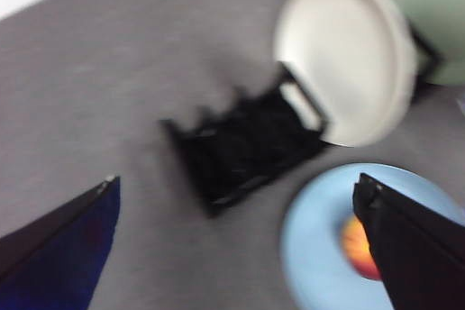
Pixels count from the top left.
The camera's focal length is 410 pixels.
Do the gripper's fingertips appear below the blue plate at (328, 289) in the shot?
no
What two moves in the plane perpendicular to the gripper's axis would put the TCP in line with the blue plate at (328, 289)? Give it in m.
right 0.101 meters / down 0.285 meters
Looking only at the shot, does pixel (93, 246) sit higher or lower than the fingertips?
lower
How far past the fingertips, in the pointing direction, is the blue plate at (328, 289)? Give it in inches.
9.7 inches
